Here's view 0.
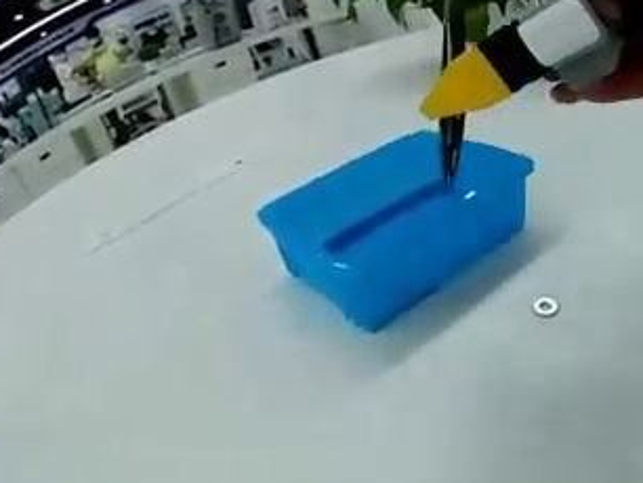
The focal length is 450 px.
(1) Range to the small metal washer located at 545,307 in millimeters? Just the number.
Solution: 245
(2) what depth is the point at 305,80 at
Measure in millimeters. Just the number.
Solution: 938
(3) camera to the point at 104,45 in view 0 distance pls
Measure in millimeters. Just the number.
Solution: 4210
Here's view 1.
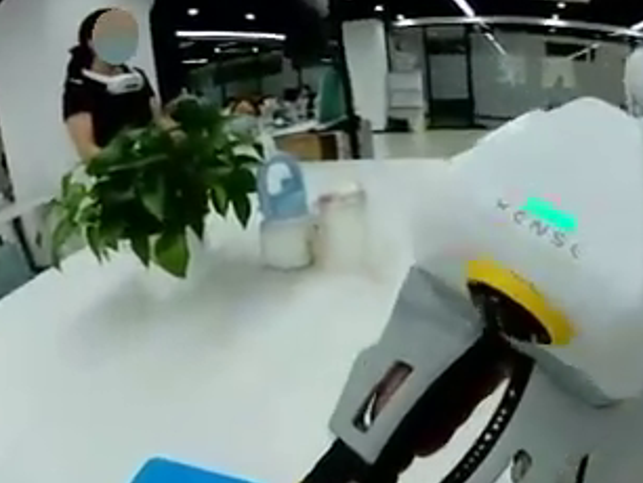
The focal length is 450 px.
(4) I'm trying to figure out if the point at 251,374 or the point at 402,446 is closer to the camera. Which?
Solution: point at 402,446
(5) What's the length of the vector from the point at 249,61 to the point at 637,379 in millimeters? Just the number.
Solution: 5376
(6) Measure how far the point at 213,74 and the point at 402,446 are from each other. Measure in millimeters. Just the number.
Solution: 5148
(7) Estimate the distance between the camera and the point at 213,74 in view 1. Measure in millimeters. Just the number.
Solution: 4710
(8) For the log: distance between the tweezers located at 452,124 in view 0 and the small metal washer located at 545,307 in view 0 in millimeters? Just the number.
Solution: 125
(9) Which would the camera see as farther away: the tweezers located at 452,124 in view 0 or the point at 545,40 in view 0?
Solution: tweezers located at 452,124 in view 0
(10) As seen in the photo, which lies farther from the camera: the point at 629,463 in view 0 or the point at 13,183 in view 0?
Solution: point at 13,183 in view 0
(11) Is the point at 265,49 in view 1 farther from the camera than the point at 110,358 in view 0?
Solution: Yes
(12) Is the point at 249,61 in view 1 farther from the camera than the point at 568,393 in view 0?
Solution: Yes
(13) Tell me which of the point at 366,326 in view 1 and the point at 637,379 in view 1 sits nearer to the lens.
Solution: point at 637,379 in view 1
